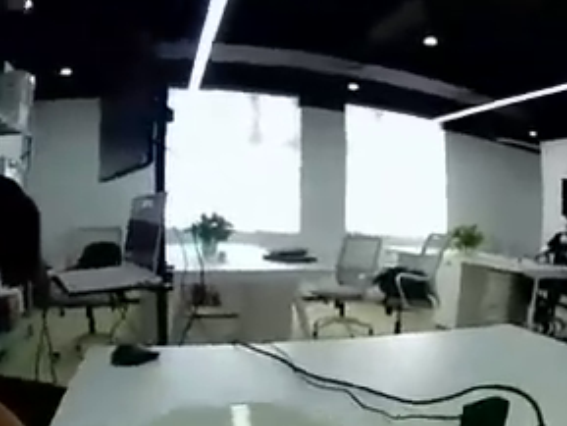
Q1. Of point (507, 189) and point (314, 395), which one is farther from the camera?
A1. Point (507, 189)

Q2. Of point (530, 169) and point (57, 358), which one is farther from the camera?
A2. Point (530, 169)

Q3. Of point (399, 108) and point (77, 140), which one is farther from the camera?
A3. Point (399, 108)

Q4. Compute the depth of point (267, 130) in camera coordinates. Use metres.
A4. 5.33 meters

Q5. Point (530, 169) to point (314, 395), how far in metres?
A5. 7.21 meters

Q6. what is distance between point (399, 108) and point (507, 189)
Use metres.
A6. 2.25 meters

